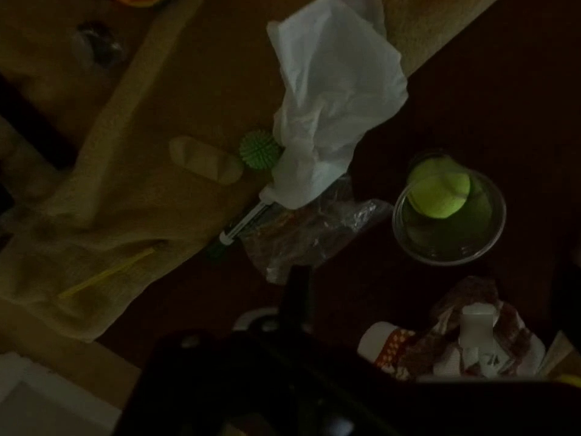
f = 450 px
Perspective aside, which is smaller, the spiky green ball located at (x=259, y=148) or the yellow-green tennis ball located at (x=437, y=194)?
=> The spiky green ball.
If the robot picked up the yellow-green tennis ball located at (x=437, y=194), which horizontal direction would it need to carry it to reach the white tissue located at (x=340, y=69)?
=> Left.
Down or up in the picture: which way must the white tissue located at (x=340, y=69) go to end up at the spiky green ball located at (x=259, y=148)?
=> Down.
